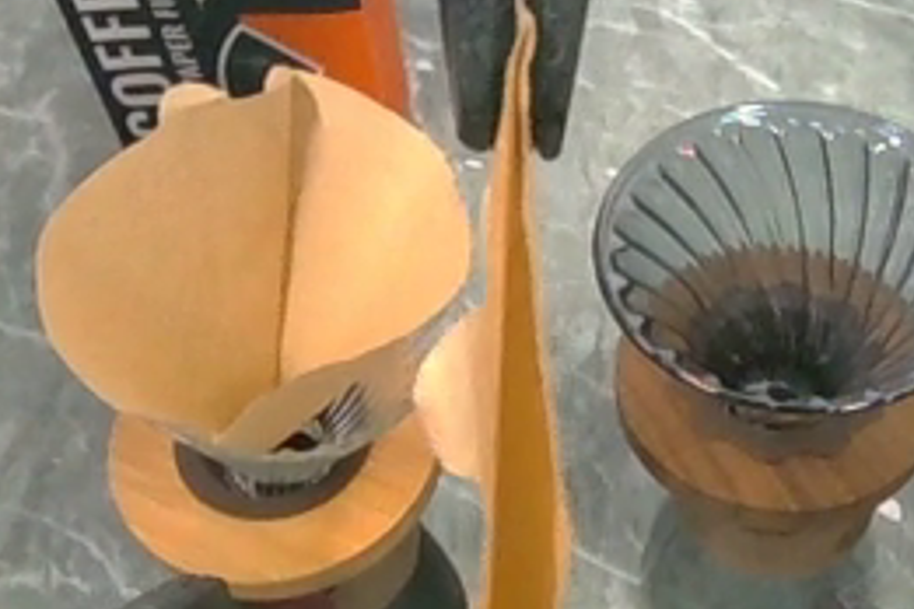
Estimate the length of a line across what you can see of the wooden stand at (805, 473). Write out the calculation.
True span ≈ 7.8 cm
Endpoints: (634, 452), (902, 485)
Apparent span = √((902 − 634)² + (485 − 452)²) = 270 px
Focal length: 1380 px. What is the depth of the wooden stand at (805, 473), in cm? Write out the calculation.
Depth = focal length × true span / apparent span = 1380 × 7.8 / 270 = 39.9 cm
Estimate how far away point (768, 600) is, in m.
0.532
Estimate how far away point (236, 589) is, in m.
0.388
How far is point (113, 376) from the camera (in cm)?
32.2
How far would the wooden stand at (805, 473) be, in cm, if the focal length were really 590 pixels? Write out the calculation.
Depth = focal length × true span / apparent span = 590 × 7.8 / 270 = 17.0 cm
